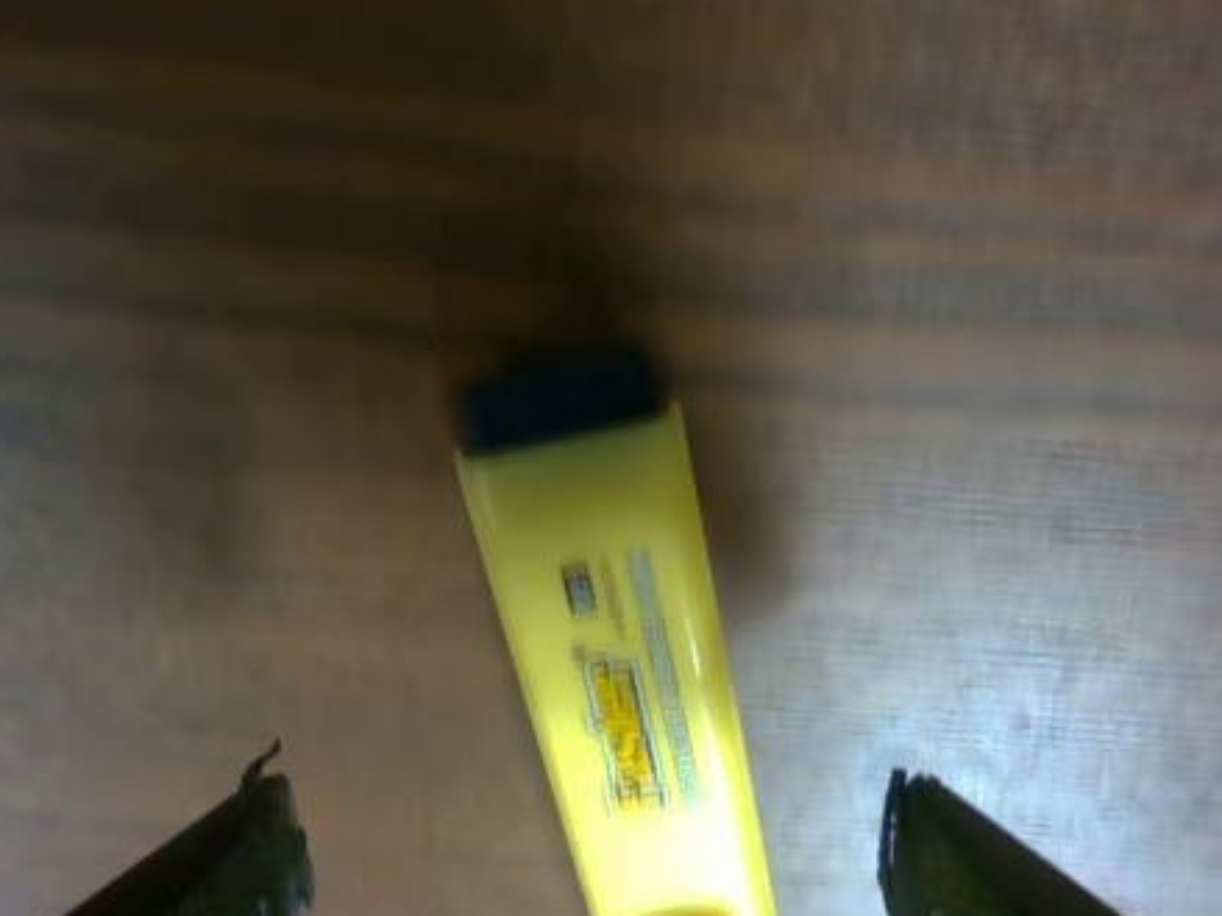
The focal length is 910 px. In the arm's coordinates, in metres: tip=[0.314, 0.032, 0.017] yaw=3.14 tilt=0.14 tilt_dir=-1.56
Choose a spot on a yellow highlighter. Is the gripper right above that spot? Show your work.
Yellow highlighter: at (572, 458)
Where the gripper would land: (598, 758)
Offset right in the picture ≈ -0.003 m
Offset up in the picture ≈ 0.037 m
Picture right, in the arm's axes = (cos(yaw), sin(yaw)) = (cos(3.14), sin(3.14)) = (-1.000, 0.002)
Picture up, in the arm's axes = (-sin(yaw), cos(yaw)) = (-0.002, -1.000)
Move = offset right * picture right + offset up * picture up = -0.003 * (-1.000, 0.002) + 0.037 * (-0.002, -1.000) = (0.003, -0.037) m
New position = tip + move = (0.314, 0.032) + (0.003, -0.037) = (0.317, -0.005) m
Length of the move = sqrt(0.003^2 + (-0.037)^2) = 0.037 m
Lined up (within 0.02 m)? 0.037 >= 0.02, so no
